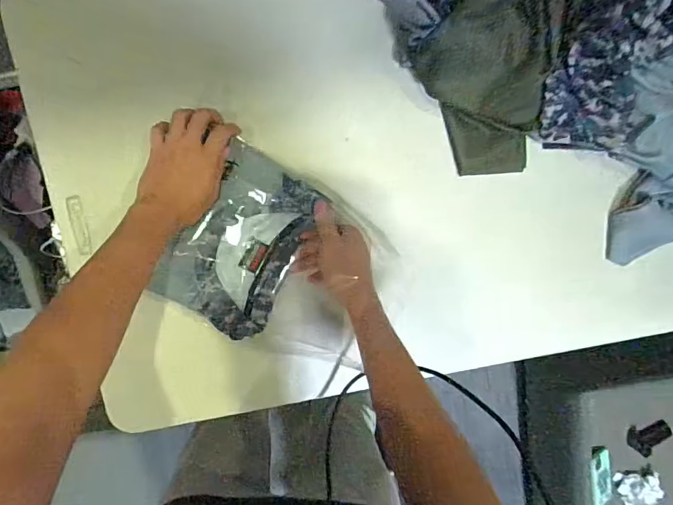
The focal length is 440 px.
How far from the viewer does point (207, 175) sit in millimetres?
502

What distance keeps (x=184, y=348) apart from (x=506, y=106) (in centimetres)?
51.6

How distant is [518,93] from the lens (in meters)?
0.55

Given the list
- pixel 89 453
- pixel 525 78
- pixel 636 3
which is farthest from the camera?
pixel 89 453

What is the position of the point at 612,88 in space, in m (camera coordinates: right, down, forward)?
(0.316, -0.190, 0.546)

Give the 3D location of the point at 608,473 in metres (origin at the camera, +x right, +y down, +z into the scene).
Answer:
(0.710, 0.585, 1.229)

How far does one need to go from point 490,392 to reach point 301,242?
1139 millimetres

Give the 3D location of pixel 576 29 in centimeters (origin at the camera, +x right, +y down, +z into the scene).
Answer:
(25.0, -23.6, 49.5)

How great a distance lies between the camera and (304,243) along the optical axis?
1.844 feet

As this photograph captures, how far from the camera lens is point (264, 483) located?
68.7 centimetres

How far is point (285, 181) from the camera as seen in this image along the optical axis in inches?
21.62

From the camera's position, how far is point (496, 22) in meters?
0.50

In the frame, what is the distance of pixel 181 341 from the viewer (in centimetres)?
57.7

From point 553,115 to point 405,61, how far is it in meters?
0.20

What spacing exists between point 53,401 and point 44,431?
19 millimetres

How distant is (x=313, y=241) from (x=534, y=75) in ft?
1.05

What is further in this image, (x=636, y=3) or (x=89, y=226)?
(x=89, y=226)

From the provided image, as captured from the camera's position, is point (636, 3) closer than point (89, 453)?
Yes

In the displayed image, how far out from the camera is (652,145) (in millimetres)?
584

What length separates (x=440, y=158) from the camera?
0.61m

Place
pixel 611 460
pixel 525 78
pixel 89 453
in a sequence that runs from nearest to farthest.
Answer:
pixel 525 78, pixel 89 453, pixel 611 460

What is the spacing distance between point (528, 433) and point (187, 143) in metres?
1.41

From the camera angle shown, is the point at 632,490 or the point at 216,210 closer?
the point at 216,210
